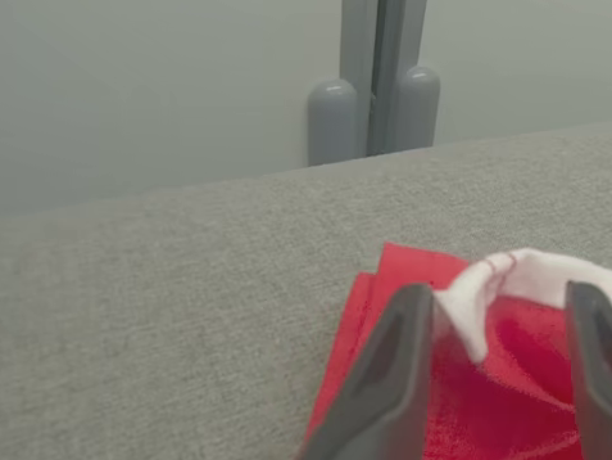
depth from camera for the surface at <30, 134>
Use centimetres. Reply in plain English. Looks like 47.6 cm.
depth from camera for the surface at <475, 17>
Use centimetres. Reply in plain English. Looks like 51.7 cm.
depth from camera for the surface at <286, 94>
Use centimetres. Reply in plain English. Looks like 52.2 cm.
